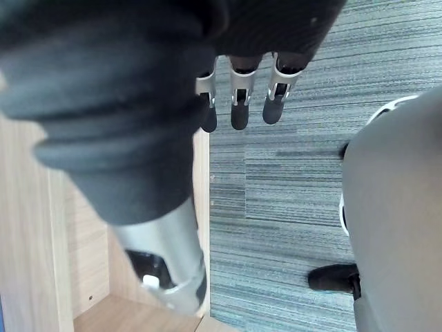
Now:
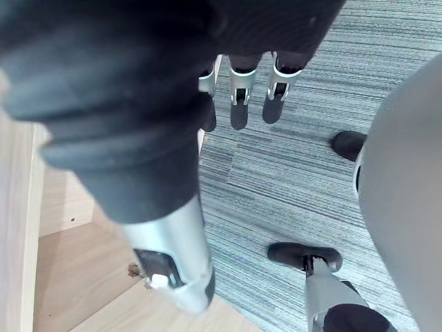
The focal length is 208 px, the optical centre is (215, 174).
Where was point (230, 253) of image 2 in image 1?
[268, 292]
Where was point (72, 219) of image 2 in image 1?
[90, 297]
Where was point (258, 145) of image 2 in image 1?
[268, 173]
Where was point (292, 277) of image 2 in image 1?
[341, 301]
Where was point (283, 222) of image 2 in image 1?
[316, 245]
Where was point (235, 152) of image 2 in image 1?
[245, 185]
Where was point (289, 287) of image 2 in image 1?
[341, 313]
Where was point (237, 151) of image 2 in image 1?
[248, 183]
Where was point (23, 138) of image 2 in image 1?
[40, 250]
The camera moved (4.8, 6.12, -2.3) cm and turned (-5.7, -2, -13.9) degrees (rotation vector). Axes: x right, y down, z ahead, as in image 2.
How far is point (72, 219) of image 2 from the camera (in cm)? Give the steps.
In image 1: (90, 297)
Lens distortion: small
Without the rotation = (90, 297) rotated by (5.7, 2, 13.9) degrees = (83, 239)
Disparity in y = 239 - 219 = 20 px
Pixels from centre = 239 - 174 = 65 px
Depth = (focal length * move down - pixels from centre * move ahead) / disparity = (208 * 6.12 - 65 * (-2.3)) / 20 = (1272.96 - (-149.5)) / 20 = 1422.46 / 20 = 71.1 cm
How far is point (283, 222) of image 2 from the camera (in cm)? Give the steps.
In image 1: (316, 245)
Lens distortion: small
Without the rotation = (316, 245) rotated by (5.7, 2, 13.9) degrees = (304, 246)
Disparity in y = 246 - 222 = 24 px
Pixels from centre = 246 - 174 = 72 px
Depth = (focal length * move down - pixels from centre * move ahead) / disparity = (208 * 6.12 - 72 * (-2.3)) / 24 = (1272.96 - (-165.6)) / 24 = 1438.56 / 24 = 59.9 cm
